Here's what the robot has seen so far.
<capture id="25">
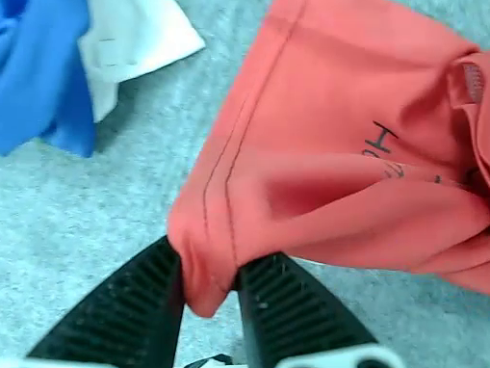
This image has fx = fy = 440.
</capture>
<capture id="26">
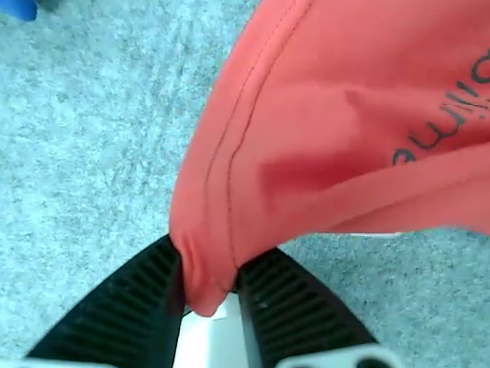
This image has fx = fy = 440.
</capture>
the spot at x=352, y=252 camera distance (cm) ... 21.5
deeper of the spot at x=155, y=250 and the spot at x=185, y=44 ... spot at x=185, y=44
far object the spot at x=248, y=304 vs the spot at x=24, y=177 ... spot at x=24, y=177
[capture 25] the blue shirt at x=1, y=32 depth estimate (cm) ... 18.6
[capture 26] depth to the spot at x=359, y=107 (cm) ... 14.8
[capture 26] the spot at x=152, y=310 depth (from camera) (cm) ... 9.6
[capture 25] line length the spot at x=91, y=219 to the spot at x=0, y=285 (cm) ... 7.5
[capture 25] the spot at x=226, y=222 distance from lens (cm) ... 12.6
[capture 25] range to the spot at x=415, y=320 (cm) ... 27.8
